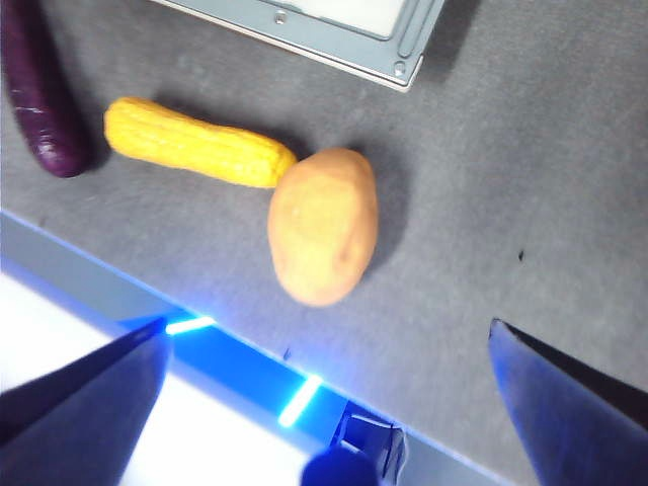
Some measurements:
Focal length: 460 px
In this image, the depth of the potato at x=324, y=224 is roughly 0.240 metres.
In this image, the depth of the spot at pixel x=70, y=227 is roughly 0.356 metres.
In this image, the depth of the spot at pixel x=444, y=238 is roughly 0.286 metres.
In this image, the depth of the spot at pixel x=238, y=298 is roughly 0.324 metres.
In this image, the depth of the spot at pixel x=530, y=326 is roughly 0.277 metres.
In this image, the depth of the spot at pixel x=292, y=345 is roughly 0.315 metres.
In this photo, of the spot at pixel x=43, y=310 and the spot at pixel x=292, y=144, the one closer to the camera is the spot at pixel x=292, y=144.
